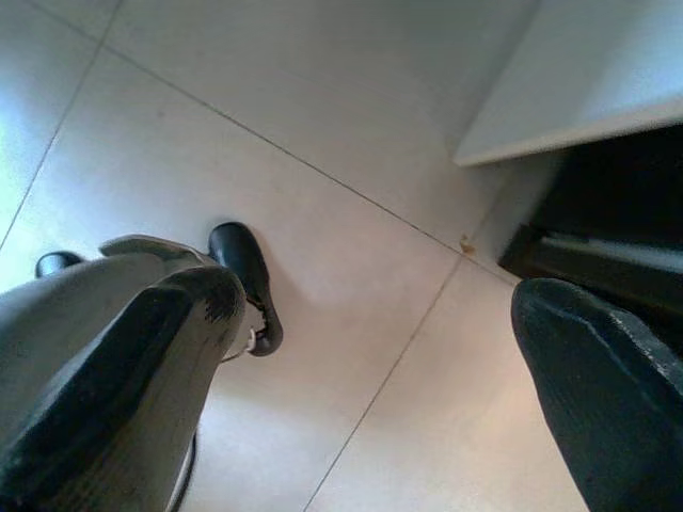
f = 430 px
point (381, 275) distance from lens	62.9 cm.
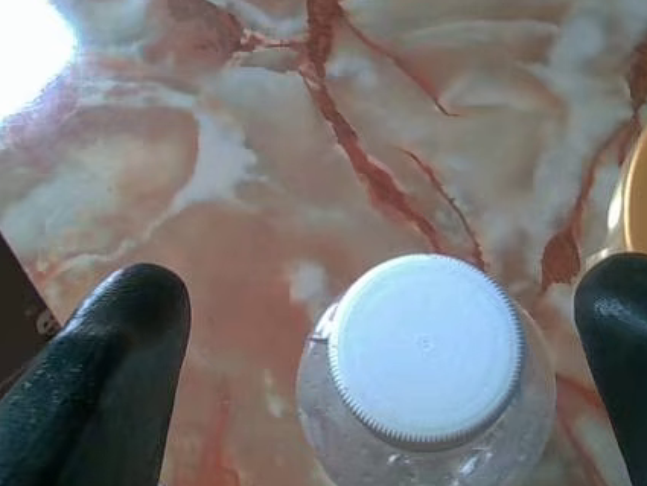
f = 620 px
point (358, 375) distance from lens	9.0 cm.
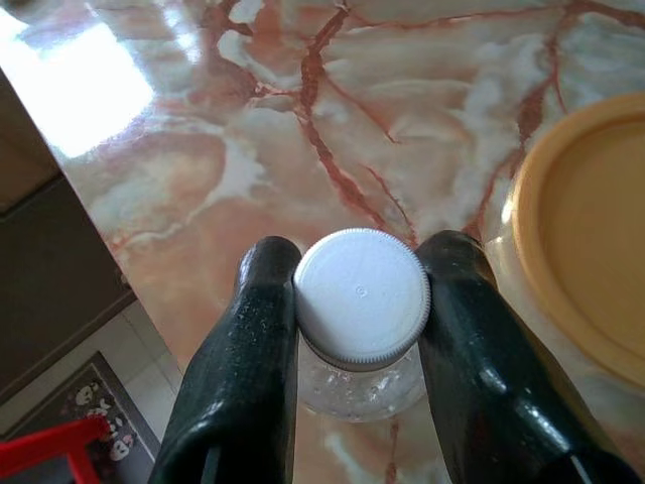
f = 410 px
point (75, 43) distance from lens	32.1 cm.
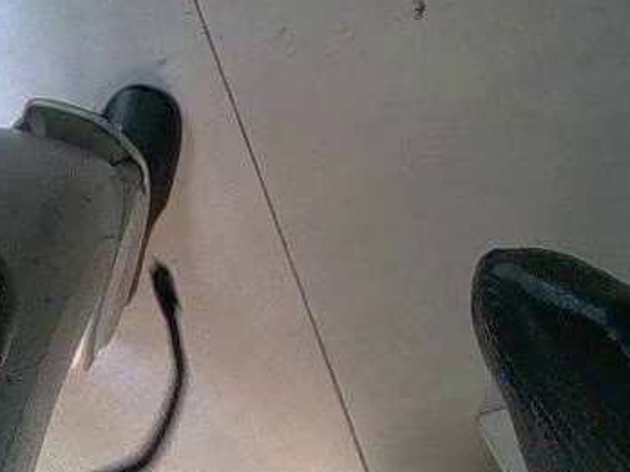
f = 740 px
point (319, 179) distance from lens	60.2 cm.
